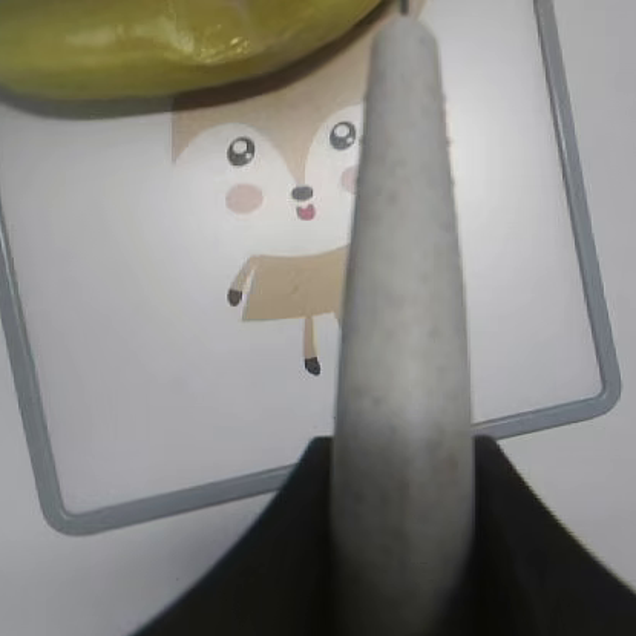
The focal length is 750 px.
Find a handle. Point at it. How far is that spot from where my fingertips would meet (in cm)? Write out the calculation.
Where the fingertips would meet: pixel (405, 497), depth ≈ 12.1 cm
Handle: pixel (400, 276), depth ≈ 9.5 cm
Forward = object depth − fingertip depth = 9.5 − 12.1 = -2.6 cm
Right of the fingertips ≈ 0.0 cm
Down from the fingertips ≈ -3.3 cm
Straight-line distance = √(forward² + right² + down²) = √((-2.6)² + 0.0² + (-3.3)²) = 4.2 cm
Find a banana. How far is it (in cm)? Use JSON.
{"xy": [149, 40], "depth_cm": 25.0}
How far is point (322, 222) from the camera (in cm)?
28.6
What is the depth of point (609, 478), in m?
0.304
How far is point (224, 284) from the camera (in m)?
0.283
